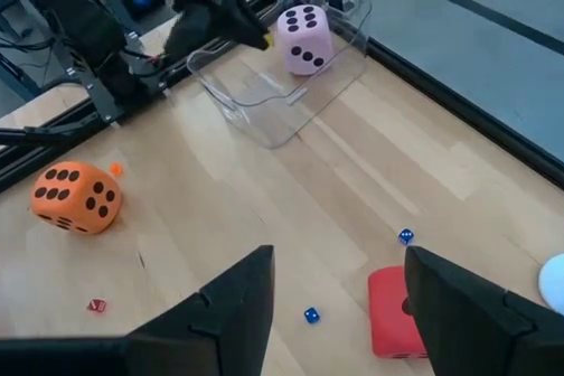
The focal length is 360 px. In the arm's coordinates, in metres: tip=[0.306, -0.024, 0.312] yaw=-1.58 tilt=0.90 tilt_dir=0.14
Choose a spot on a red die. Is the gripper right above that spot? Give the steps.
Red die: at (397, 342)
Spot straight below the gripper: (378, 367)
Error right in the picture ≈ 0.021 m
Error up in the picture ≈ 0.013 m
Picture right, in the arm's axes = (cos(yaw), sin(yaw)) = (cos(-1.58), sin(-1.58)) = (-0.009, -1.000)
Picture up, in the arm's axes = (-sin(yaw), cos(yaw)) = (1.000, -0.009)
Move = error right × picture right + error up × picture up = 0.021 × (-0.009, -1.000) + 0.013 × (1.000, -0.009) = (0.013, -0.021) m
Goal = tip + move = (0.306, -0.024) + (0.013, -0.021) = (0.319, -0.045) m
Distance to move = √(0.013² + (-0.021)²) = 0.025 m
Lined up (within 0.02 m)? 0.025 ≥ 0.02, so no
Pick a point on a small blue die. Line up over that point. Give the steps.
Small blue die: at (310, 313)
Spot straight below the gripper: (378, 367)
Error right in the picture ≈ -0.072 m
Error up in the picture ≈ 0.056 m
Picture right, in the arm's axes = (cos(yaw), sin(yaw)) = (cos(-1.58), sin(-1.58)) = (-0.009, -1.000)
Picture up, in the arm's axes = (-sin(yaw), cos(yaw)) = (1.000, -0.009)
Move = error right × picture right + error up × picture up = -0.072 × (-0.009, -1.000) + 0.056 × (1.000, -0.009) = (0.057, 0.071) m
Goal = tip + move = (0.306, -0.024) + (0.057, 0.071) = (0.363, 0.047) m
Distance to move = √(0.057² + 0.071²) = 0.091 m
Lined up to begin with (within 0.02 m)? 0.091 ≥ 0.02, so no
